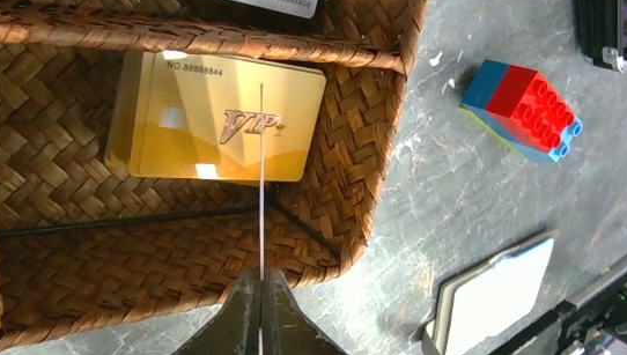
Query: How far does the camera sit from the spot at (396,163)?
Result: 34.2 cm.
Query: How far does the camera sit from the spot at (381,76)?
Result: 21.8 cm.
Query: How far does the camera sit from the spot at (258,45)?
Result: 16.0 cm.
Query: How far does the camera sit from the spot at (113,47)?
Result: 13.5 cm.
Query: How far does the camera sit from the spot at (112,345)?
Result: 26.0 cm.
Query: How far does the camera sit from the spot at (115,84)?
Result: 21.2 cm.
